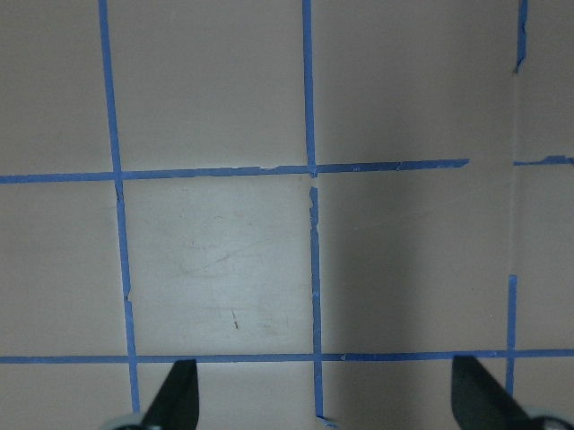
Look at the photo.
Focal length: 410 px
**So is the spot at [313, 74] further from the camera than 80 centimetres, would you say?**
No.

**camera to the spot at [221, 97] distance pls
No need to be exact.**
Approximately 49 centimetres.

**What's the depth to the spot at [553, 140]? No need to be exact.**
Approximately 48 centimetres.

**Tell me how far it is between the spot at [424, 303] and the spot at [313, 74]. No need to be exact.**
Approximately 31 centimetres.

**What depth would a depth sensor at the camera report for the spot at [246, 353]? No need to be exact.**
Approximately 53 centimetres.

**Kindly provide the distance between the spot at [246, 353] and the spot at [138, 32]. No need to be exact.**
Approximately 41 centimetres.

